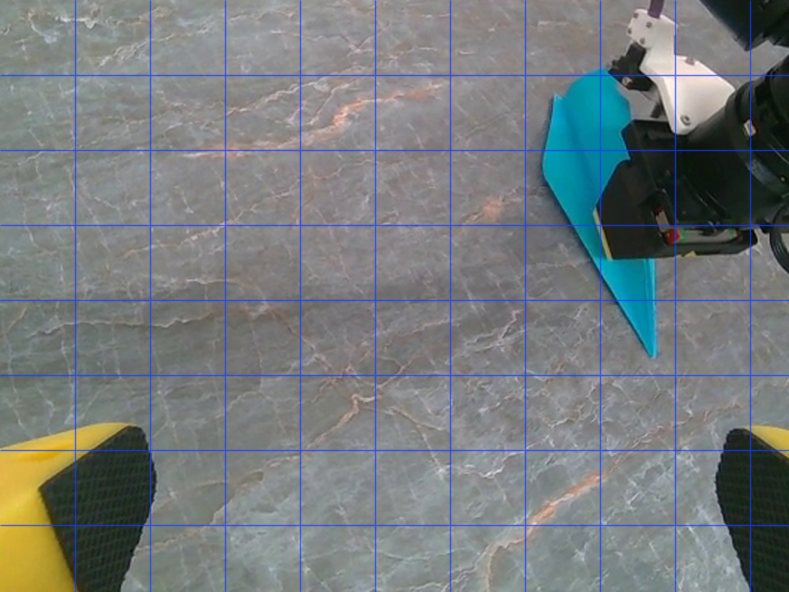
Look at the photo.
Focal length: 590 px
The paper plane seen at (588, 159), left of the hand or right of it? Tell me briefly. Going by the photo, right.
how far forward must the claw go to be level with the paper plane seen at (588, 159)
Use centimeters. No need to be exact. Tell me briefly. Around 30 cm to go.
